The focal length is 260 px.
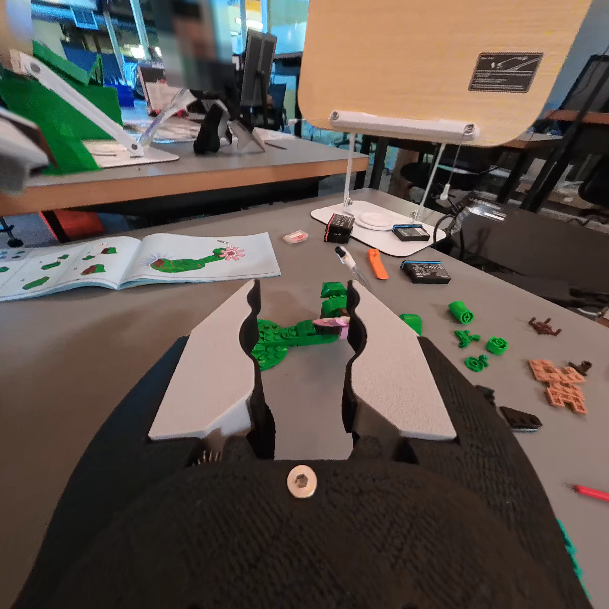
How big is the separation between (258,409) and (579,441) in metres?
0.259

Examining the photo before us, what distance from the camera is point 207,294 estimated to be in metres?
0.306

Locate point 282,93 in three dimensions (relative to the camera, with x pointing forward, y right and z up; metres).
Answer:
(3.533, -0.300, 2.923)

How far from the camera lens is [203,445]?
0.206 feet

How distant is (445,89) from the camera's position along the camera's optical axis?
35.2cm

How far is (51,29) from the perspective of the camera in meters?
4.321

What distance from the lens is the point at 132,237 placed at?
399mm

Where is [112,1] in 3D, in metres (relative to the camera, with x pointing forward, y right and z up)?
(4.570, -3.429, 5.415)

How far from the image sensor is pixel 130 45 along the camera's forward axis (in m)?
4.785

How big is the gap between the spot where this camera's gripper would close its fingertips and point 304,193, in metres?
0.550

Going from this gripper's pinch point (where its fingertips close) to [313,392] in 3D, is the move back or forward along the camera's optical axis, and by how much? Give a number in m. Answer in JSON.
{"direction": "forward", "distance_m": 0.060}

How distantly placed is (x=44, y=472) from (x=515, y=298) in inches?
19.00

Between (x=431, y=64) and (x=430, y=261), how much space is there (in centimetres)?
26.5

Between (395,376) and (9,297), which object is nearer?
(395,376)

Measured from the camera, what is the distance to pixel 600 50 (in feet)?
7.115

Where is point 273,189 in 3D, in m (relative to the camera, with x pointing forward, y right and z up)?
(0.560, -0.068, 0.252)

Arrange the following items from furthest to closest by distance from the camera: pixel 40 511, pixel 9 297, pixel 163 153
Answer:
pixel 163 153, pixel 9 297, pixel 40 511

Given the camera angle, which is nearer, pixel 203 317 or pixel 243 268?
pixel 203 317

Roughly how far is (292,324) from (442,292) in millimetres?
207

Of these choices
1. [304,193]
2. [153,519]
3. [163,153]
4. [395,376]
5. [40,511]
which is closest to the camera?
[153,519]

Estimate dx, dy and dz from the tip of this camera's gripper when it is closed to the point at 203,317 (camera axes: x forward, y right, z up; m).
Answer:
(0.121, -0.109, -0.027)

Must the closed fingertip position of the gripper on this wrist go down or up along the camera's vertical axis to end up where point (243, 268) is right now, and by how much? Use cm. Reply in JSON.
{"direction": "up", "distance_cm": 3.6}

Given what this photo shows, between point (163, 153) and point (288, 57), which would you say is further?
point (288, 57)

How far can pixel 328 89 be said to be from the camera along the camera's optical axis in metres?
0.400

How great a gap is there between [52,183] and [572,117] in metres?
1.763

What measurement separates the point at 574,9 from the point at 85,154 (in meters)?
0.654

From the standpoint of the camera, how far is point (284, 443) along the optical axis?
181mm
